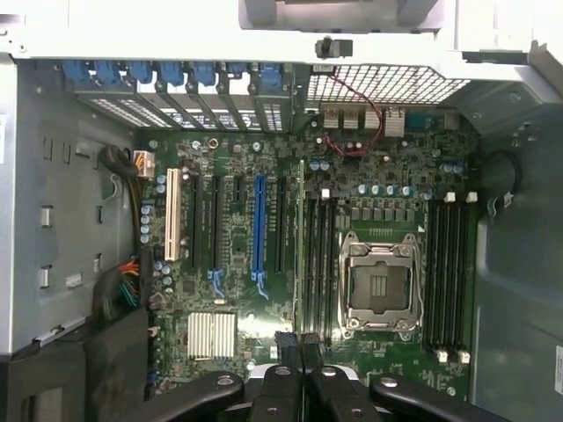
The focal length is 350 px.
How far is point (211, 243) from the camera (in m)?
0.329
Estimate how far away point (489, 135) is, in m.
0.306
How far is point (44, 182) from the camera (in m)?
0.213
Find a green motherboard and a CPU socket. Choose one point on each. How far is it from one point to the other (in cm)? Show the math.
Green motherboard: pixel (266, 198), depth ~ 33.3 cm
CPU socket: pixel (380, 294), depth ~ 32.8 cm
Gap across the image ~ 14.2 cm
Depth gap = 33.3 - 32.8 = 0.5 cm
Straight-line distance = sqrt(gap across the image**2 + depth gap**2) = sqrt(14.2**2 + 0.5**2) = 14.2 cm
